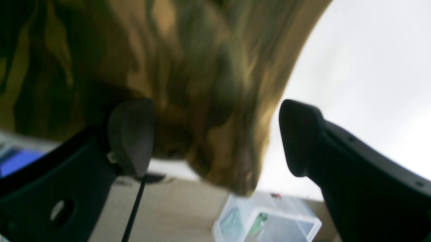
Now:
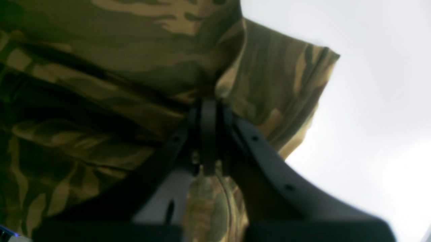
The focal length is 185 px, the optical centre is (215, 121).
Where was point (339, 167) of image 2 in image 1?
[377, 77]
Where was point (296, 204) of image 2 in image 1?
on the gripper
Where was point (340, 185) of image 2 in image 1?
[376, 103]
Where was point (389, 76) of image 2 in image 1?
out of view
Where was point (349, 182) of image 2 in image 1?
[387, 100]
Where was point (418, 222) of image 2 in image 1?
out of view
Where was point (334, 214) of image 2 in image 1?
on the gripper
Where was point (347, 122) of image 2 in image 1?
[390, 11]
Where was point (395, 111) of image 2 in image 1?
out of view
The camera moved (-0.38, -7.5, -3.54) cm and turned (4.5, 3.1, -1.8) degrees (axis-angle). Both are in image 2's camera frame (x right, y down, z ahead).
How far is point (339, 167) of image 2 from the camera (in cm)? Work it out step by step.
In image 1: (377, 77)
Lens distortion: small
With the camera's turn undone = (377, 77) rotated by (-4.5, -3.1, 1.8) degrees = (359, 98)
Parallax in y = 98 - 167 = -69 px
Pixels from centre = 98 - 121 = -23 px
Depth = (focal length * move down - pixels from centre * move ahead) / parallax = (185 * (-7.5) - (-23) * (-3.54)) / (-69) = (-1387.5 - 81.42) / (-69) = -1468.92 / (-69) = 21.3 cm
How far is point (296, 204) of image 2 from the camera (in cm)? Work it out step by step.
In image 1: it moves with the camera, so can't triangulate
Depth ≈ 5.1 cm
